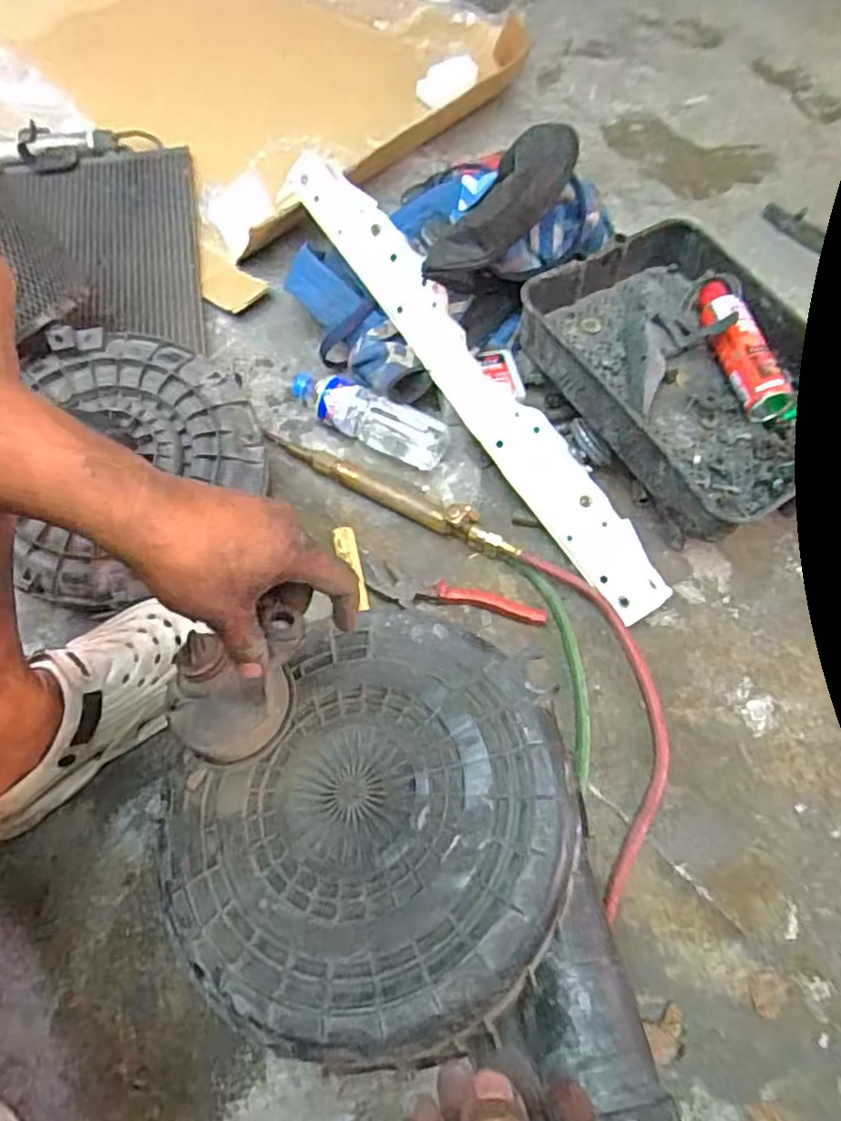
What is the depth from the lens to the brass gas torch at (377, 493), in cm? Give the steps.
Opposite edges: (266, 431), (519, 552)
Real size across the view ~ 33.5 cm
Size in the image = sqrt((519 - 266)**2 + (552 - 431)**2) = 280 px
Focal length ~ 650 px
Depth = focal length * real size / size in the image = 650 * 33.5 / 280 = 77.8 cm
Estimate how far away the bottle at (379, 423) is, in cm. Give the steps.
Opposite edges: (290, 383), (445, 452)
Real size across the view ~ 21.8 cm
Size in the image = sqrt((445 - 290)**2 + (452 - 383)**2) = 170 px
Depth = focal length * real size / size in the image = 650 * 21.8 / 170 = 83.4 cm
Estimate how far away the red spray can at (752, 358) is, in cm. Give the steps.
Opposite edges: (703, 282), (782, 420)
Real size across the view ~ 19.8 cm
Size in the image = sqrt((782 - 703)**2 + (420 - 282)**2) = 159 px
Depth = focal length * real size / size in the image = 650 * 19.8 / 159 = 80.9 cm
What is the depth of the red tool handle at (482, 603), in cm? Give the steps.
Opposite edges: (419, 592), (547, 620)
Real size across the view ~ 14.6 cm
Size in the image = sqrt((547 - 419)**2 + (620 - 592)**2) = 131 px
Depth = focal length * real size / size in the image = 650 * 14.6 / 131 = 72.4 cm
